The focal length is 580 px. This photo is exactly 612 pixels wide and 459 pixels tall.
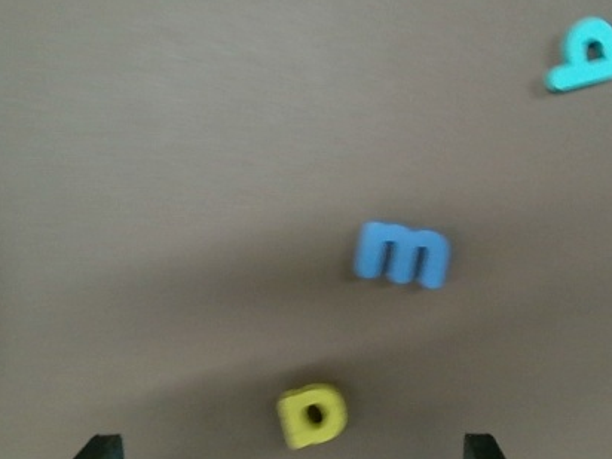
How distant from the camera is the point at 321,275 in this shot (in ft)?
0.799

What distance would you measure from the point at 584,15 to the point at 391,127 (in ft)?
0.314

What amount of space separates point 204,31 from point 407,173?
0.101 metres

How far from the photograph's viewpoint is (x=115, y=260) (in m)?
0.239

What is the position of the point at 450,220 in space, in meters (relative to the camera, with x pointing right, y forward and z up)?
(0.062, 0.244, 0.004)

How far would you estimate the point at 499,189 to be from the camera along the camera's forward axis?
243mm

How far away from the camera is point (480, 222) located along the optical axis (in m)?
0.244

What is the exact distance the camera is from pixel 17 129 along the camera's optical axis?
0.232 metres

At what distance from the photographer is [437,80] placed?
238mm

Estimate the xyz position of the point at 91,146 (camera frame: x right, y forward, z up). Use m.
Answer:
(-0.086, 0.234, 0.033)

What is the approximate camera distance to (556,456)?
0.837ft

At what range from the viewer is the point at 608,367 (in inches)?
9.94

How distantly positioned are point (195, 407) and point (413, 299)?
10.4 cm

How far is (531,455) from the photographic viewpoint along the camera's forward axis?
254 millimetres

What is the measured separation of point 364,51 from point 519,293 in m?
0.123

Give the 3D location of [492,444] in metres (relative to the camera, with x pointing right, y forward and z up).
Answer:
(0.046, 0.139, -0.053)

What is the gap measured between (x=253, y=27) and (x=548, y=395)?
0.204 m

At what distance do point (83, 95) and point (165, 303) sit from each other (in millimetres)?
90
